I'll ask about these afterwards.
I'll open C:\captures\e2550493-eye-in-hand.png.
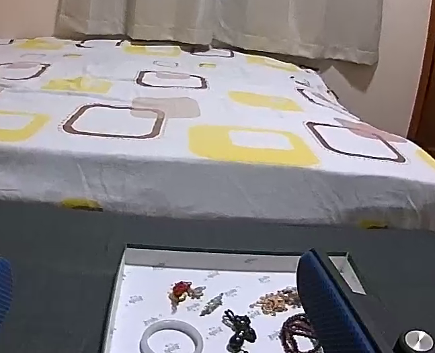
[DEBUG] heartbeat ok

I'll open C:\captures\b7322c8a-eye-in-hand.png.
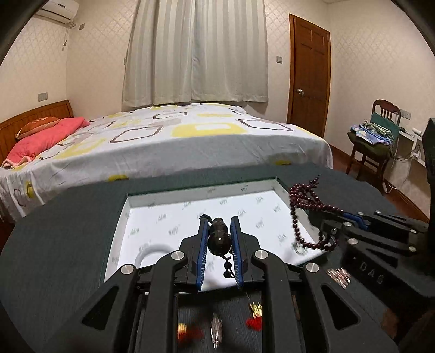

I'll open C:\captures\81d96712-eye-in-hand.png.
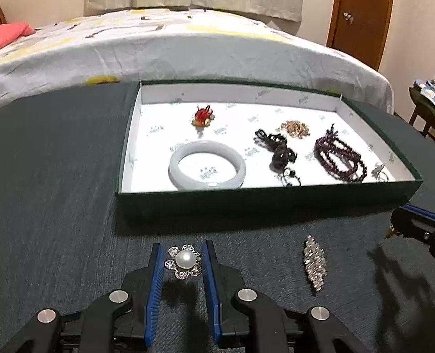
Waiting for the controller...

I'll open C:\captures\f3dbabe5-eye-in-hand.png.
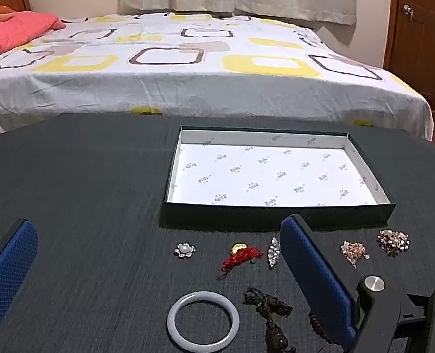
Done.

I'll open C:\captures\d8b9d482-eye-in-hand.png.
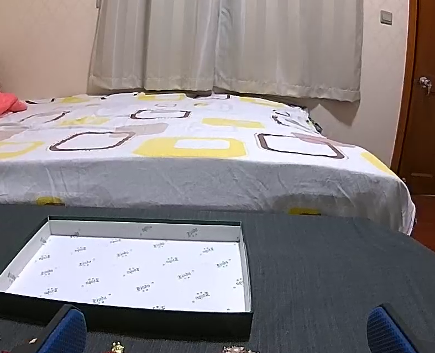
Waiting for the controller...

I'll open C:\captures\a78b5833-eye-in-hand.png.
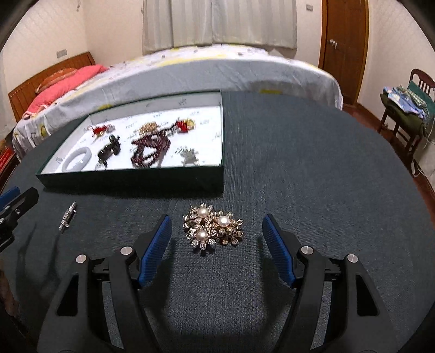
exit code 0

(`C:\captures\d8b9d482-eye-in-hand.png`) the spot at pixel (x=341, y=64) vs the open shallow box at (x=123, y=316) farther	The spot at pixel (x=341, y=64).
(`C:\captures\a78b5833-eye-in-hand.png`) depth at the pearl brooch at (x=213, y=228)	12cm.
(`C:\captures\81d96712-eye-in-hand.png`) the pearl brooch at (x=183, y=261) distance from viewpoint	11cm.
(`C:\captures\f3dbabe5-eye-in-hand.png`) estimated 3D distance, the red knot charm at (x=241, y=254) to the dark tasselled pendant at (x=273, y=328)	10cm.
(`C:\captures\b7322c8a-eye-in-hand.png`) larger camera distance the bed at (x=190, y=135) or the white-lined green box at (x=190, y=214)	The bed.
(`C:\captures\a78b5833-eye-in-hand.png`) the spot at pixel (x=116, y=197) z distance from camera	17cm.
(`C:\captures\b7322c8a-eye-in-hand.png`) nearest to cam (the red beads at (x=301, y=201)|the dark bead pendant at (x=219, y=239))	The dark bead pendant.
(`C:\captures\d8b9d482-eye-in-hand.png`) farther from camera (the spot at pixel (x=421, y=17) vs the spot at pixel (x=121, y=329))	The spot at pixel (x=421, y=17).
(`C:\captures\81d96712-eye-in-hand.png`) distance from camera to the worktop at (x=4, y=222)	14cm.
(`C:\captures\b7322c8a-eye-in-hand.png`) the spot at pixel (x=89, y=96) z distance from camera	133cm.
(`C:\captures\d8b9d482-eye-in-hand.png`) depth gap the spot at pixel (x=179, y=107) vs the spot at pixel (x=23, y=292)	115cm.
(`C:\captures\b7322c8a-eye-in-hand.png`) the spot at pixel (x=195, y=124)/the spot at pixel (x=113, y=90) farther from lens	The spot at pixel (x=113, y=90).
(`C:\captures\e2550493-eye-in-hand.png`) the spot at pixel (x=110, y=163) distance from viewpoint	73cm.
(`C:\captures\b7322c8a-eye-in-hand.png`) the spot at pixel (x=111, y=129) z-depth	77cm.
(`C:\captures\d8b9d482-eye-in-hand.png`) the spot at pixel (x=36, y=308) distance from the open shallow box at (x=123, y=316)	11cm.
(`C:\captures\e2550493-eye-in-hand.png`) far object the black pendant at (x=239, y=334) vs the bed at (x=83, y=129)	The bed.
